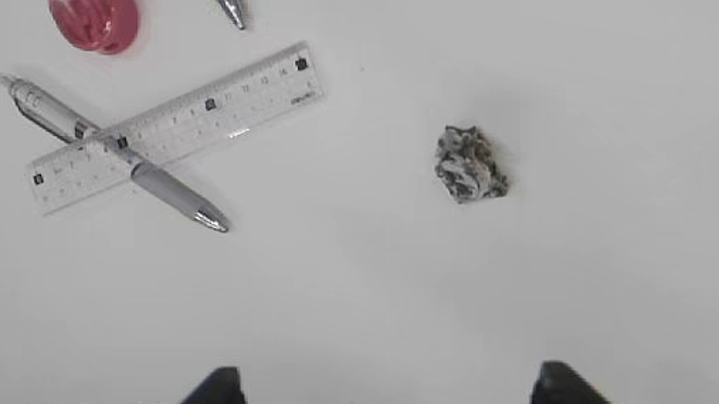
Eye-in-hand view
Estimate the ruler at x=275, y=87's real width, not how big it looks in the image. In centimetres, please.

Roughly 2.8 cm.

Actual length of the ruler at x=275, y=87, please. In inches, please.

Roughly 6.4 in.

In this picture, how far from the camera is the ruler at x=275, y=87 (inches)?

Roughly 13.3 in.

